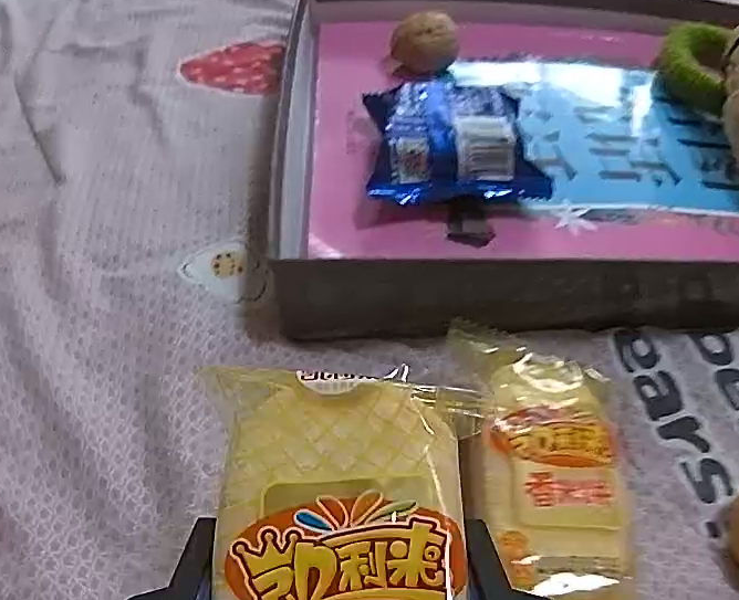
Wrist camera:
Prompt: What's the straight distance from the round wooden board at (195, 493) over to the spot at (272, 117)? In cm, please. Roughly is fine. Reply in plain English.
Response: I can't find the round wooden board in this picture.

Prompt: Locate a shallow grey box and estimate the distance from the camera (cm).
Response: (624, 296), 22 centimeters

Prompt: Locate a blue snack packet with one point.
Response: (453, 141)

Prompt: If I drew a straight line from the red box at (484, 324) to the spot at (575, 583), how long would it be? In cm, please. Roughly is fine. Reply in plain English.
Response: I can't spot any red box.

